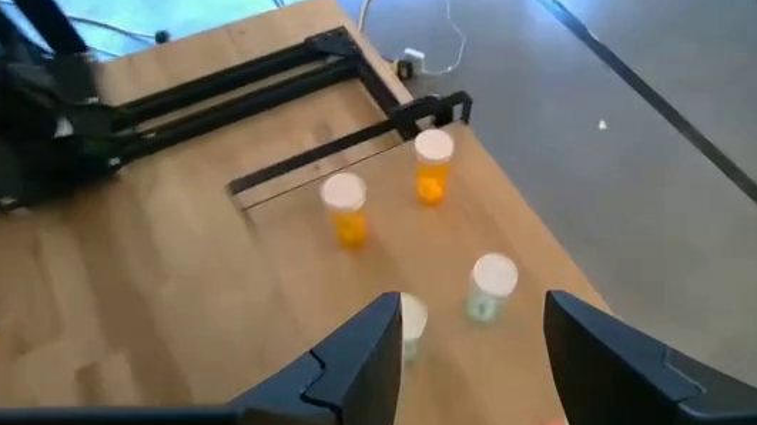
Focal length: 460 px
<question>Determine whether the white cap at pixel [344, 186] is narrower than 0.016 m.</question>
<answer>No.</answer>
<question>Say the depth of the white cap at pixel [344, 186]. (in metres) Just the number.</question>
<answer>0.293</answer>
